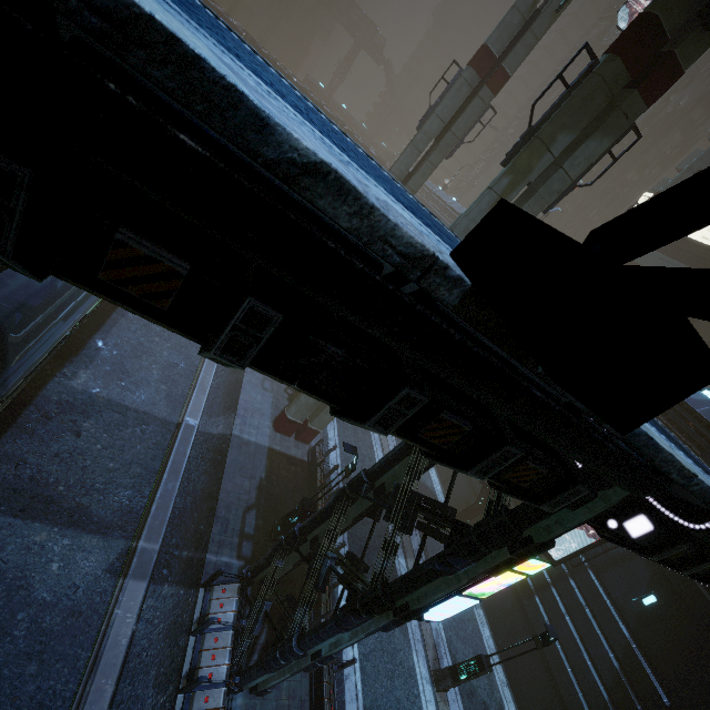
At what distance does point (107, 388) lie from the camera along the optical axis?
14.6 m

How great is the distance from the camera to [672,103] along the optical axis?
45.3 meters

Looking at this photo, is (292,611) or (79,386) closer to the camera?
(292,611)

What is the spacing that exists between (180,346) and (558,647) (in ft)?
73.3

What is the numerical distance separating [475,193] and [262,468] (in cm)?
6462

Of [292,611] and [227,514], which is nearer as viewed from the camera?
[292,611]

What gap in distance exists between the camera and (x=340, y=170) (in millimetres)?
993

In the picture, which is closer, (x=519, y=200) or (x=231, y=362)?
(x=231, y=362)

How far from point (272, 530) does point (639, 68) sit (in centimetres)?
1880

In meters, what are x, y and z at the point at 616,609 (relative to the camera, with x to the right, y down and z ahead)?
(10.59, 10.32, 14.39)

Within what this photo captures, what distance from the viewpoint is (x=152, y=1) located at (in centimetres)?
88

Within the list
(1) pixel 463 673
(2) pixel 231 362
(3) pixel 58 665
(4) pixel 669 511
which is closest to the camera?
(2) pixel 231 362

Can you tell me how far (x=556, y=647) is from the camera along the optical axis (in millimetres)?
15109

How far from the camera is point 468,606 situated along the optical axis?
771 cm

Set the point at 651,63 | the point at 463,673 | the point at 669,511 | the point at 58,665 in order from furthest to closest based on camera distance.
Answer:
1. the point at 463,673
2. the point at 651,63
3. the point at 58,665
4. the point at 669,511

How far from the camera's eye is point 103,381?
1470cm

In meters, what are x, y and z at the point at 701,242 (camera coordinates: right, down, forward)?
(27.57, -8.96, 28.23)

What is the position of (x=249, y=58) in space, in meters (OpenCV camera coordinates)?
(-0.74, -2.06, 2.47)

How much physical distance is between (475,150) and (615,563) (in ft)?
278

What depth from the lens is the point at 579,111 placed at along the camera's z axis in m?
10.5

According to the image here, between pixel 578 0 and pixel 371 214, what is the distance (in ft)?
342

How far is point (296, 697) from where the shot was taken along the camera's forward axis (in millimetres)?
10547

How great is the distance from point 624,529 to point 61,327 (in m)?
15.4
